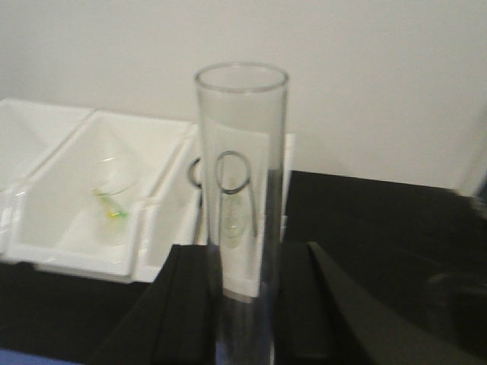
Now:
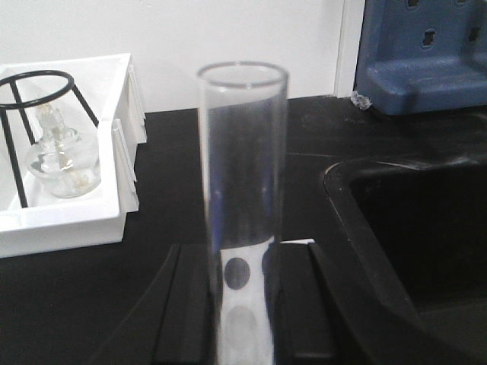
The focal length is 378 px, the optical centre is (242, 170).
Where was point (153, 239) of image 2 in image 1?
hidden
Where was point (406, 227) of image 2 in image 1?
out of view
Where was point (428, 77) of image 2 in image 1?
out of view
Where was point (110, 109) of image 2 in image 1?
hidden
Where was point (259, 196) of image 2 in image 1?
moved
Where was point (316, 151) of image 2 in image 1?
[426, 254]
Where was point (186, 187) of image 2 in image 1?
hidden
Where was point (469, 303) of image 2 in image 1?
out of view
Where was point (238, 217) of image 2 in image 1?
moved
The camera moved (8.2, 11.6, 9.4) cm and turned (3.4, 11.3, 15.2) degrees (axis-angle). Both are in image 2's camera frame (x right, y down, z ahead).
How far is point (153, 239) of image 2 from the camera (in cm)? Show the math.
In image 1: hidden, so can't triangulate
Estimated depth ≈ 36.6 cm
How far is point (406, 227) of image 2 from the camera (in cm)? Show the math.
In image 1: out of view, so can't triangulate
Estimated depth ≈ 48.7 cm
